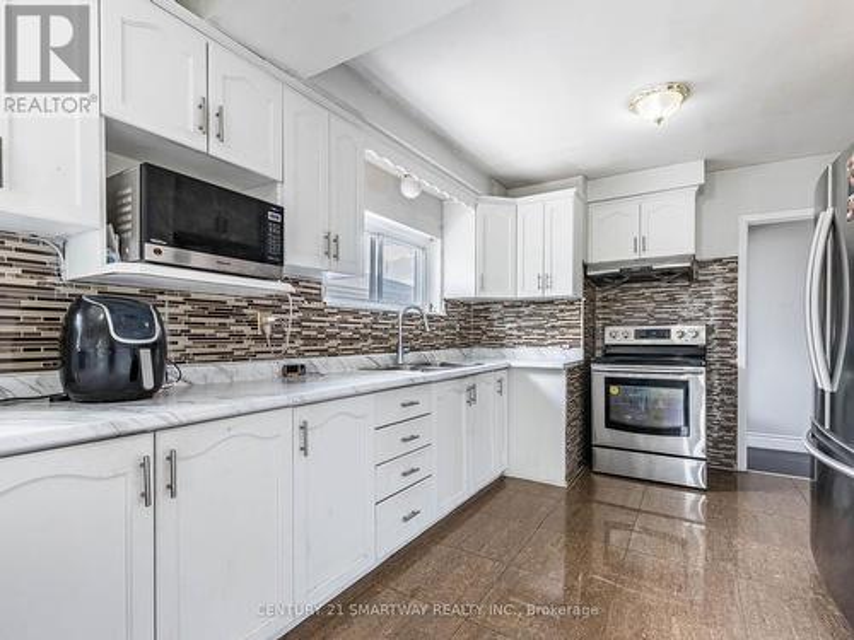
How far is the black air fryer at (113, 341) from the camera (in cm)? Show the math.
Edge pixels: (58, 348), (167, 348)
Real size ≈ 30.8 cm
Size in pixels = 167 − 58 = 109 px
Focal length ≈ 440 px
Depth = focal length × real size / size in pixels = 440 × 30.8 / 109 = 124.3 cm
